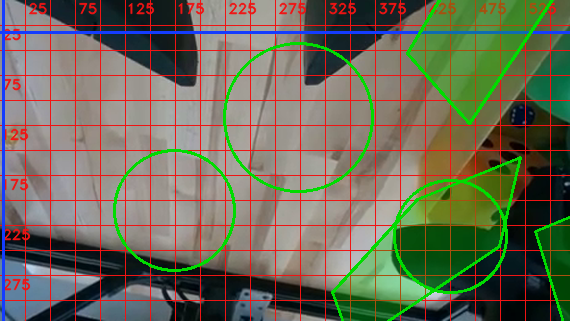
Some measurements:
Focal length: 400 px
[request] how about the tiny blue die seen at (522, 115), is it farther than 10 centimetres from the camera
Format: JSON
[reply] {"estimate": true}
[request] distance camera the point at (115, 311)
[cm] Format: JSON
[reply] {"estimate_cm": 93.9}
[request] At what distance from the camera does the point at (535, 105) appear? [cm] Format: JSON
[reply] {"estimate_cm": 31.9}
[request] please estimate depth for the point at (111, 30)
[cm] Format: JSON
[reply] {"estimate_cm": 7.1}
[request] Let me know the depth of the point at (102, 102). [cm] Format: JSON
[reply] {"estimate_cm": 37.0}
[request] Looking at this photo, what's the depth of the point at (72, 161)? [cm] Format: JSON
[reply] {"estimate_cm": 45.2}
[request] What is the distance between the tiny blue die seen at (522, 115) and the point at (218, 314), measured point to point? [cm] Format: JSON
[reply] {"estimate_cm": 51.1}
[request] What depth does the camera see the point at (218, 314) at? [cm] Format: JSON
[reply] {"estimate_cm": 62.9}
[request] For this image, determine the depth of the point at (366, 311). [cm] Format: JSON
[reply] {"estimate_cm": 66.6}
